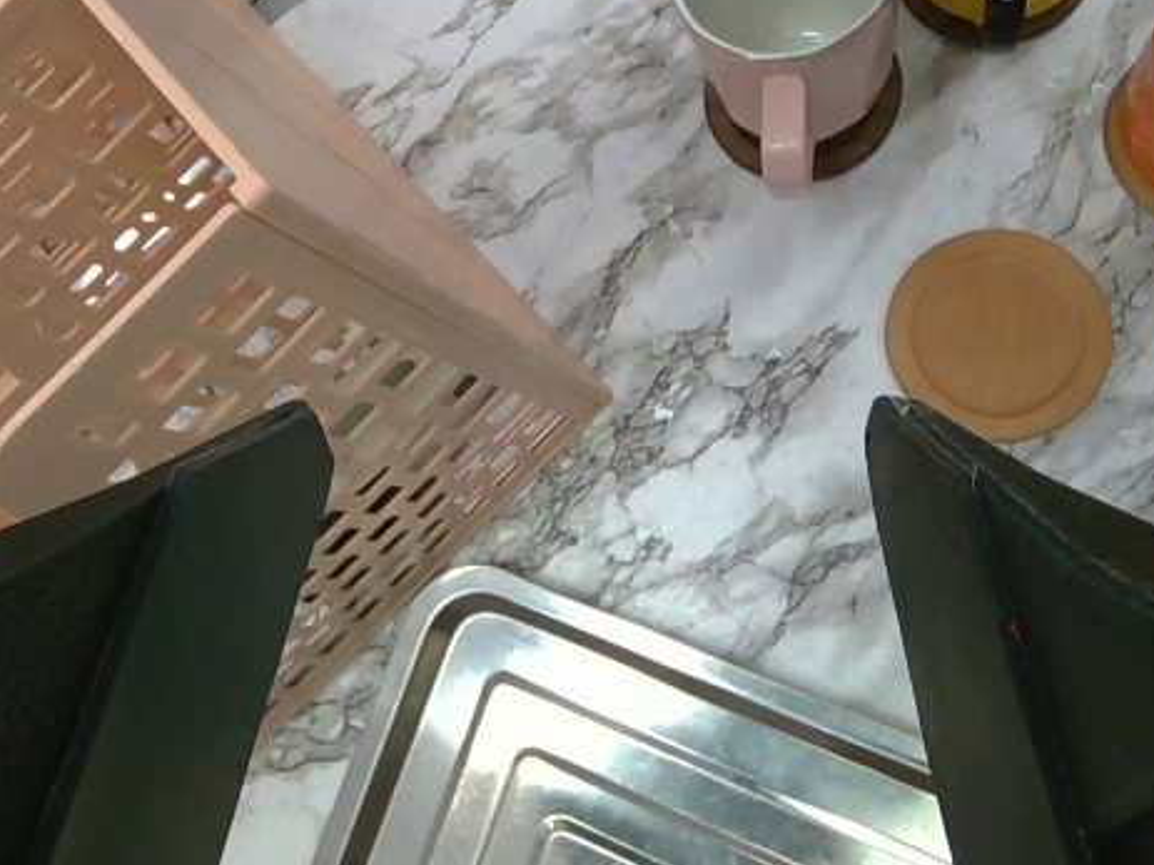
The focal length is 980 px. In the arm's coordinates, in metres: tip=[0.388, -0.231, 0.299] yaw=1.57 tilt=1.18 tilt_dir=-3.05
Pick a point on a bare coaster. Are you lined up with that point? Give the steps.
Bare coaster: pixel (998, 335)
Spot straight below the gripper: (764, 530)
Error right in the picture ≈ 0.101 m
Error up in the picture ≈ 0.076 m
Picture right, in the arm's axes = (cos(yaw), sin(yaw)) = (cos(1.57), sin(1.57)) = (0.001, 1.000)
Picture up, in the arm's axes = (-sin(yaw), cos(yaw)) = (-1.000, 0.001)
Move = error right × picture right + error up × picture up = 0.101 × (0.001, 1.000) + 0.076 × (-1.000, 0.001) = (-0.076, 0.101) m
Target = tip + move = (0.388, -0.231) + (-0.076, 0.101) = (0.312, -0.130) m
Distance to move = √((-0.076)² + 0.101²) = 0.126 m
Lined up (within 0.02 m)? 0.126 ≥ 0.02, so no
